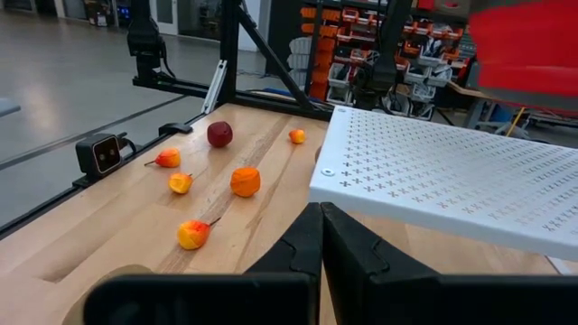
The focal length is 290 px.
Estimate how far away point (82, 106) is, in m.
2.814
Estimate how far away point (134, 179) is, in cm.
41.4
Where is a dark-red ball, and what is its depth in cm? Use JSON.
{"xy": [219, 131], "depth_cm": 52.7}
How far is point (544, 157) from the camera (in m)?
0.298
